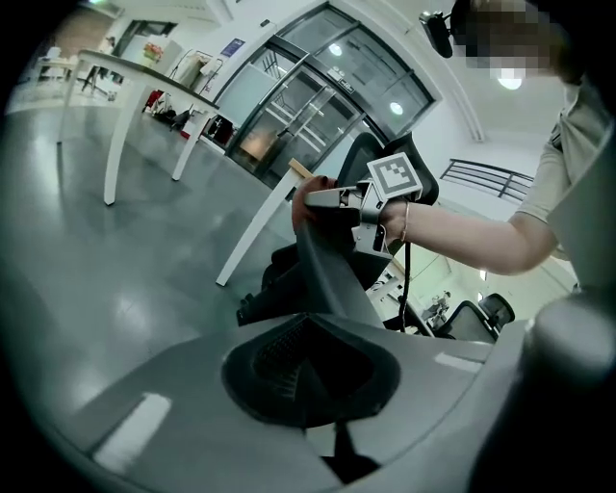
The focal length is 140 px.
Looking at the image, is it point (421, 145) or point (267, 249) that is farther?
point (421, 145)

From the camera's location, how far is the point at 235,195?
1661 millimetres

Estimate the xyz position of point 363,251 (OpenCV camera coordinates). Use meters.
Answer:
(0.090, 0.011, 0.228)

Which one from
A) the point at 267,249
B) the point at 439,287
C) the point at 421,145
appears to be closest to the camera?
the point at 267,249

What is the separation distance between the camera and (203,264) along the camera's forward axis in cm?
76.9

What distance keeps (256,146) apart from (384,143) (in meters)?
2.713

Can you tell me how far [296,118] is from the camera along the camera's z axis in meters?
2.304

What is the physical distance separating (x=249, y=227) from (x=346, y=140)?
303.0 centimetres

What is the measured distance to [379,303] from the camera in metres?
3.130

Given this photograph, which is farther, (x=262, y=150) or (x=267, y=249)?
(x=262, y=150)

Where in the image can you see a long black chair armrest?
(322, 273)

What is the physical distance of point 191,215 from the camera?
3.086 ft

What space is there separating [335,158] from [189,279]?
312.6cm

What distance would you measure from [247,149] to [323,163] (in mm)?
1585

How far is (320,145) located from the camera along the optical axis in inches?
102.29

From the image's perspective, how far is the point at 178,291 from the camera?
55.7 cm

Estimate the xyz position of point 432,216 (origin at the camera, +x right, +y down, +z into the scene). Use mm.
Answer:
(176, -41, 168)

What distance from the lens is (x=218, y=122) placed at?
2.330 m
